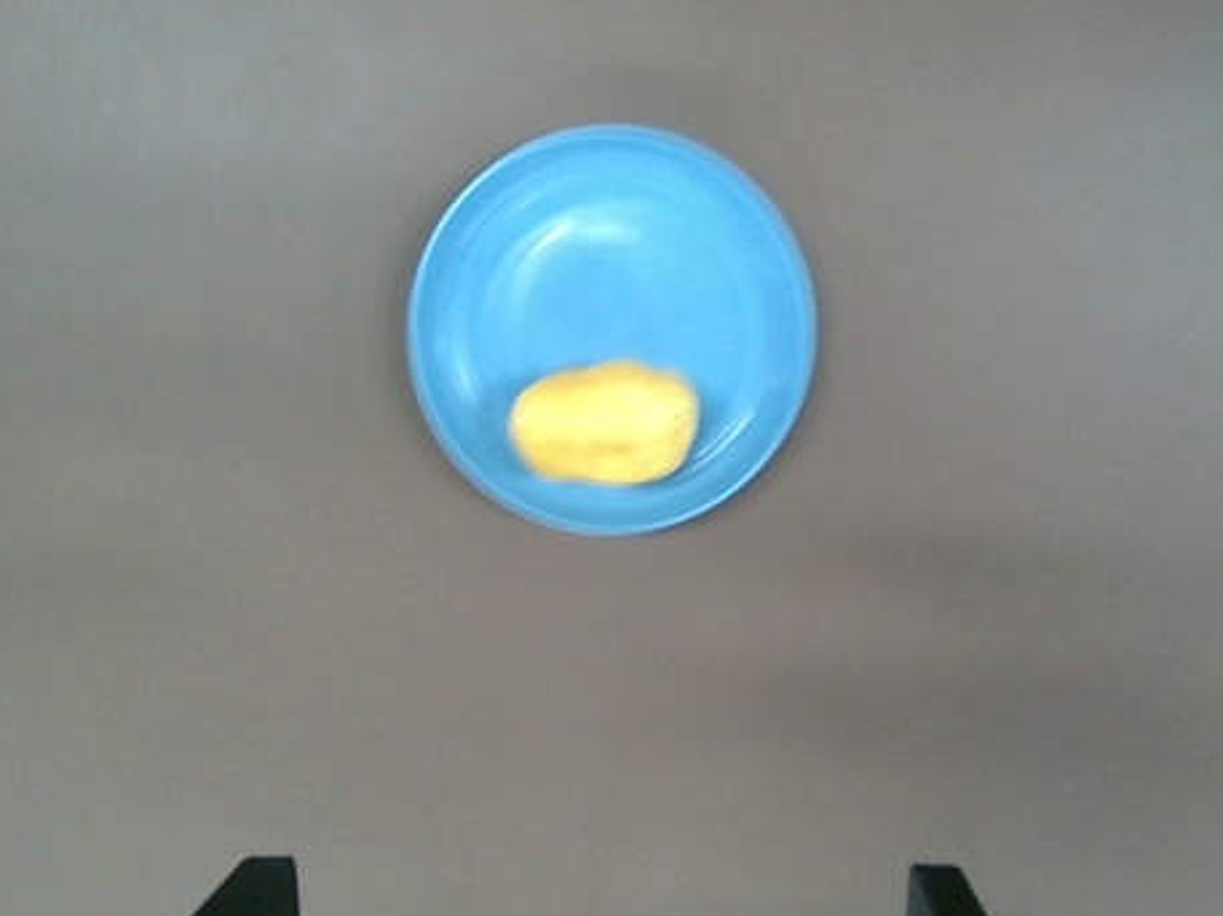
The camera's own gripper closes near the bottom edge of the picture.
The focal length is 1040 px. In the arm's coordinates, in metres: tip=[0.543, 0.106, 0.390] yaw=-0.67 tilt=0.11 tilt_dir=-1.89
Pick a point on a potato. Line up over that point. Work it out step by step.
Potato: pixel (616, 421)
Where the gripper would land: (624, 477)
Error right in the image ≈ -0.003 m
Error up in the image ≈ 0.028 m
Image right, in the arm's axes = (cos(yaw), sin(yaw)) = (cos(-0.67), sin(-0.67)) = (0.784, -0.621)
Image up, in the arm's axes = (-sin(yaw), cos(yaw)) = (0.621, 0.784)
Move = error right × image right + error up × image up = -0.003 × (0.784, -0.621) + 0.028 × (0.621, 0.784) = (0.015, 0.024) m
Target = tip + move = (0.543, 0.106) + (0.015, 0.024) = (0.558, 0.130) m
Length of the move = √(0.015² + 0.024²) = 0.028 m
Already lined up (within 0.02 m)? 0.028 ≥ 0.02, so no
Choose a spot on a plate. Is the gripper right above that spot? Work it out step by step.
Plate: pixel (611, 242)
Where the gripper would land: (624, 477)
Error right in the image ≈ -0.004 m
Error up in the image ≈ 0.112 m
Image right, in the arm's axes = (cos(yaw), sin(yaw)) = (cos(-0.67), sin(-0.67)) = (0.784, -0.621)
Image up, in the arm's axes = (-sin(yaw), cos(yaw)) = (0.621, 0.784)
Move = error right × image right + error up × image up = -0.004 × (0.784, -0.621) + 0.112 × (0.621, 0.784) = (0.066, 0.090) m
Target = tip + move = (0.543, 0.106) + (0.066, 0.090) = (0.609, 0.196) m
Length of the move = √(0.066² + 0.090²) = 0.112 m
Lined up (within 0.02 m)? 0.112 ≥ 0.02, so no
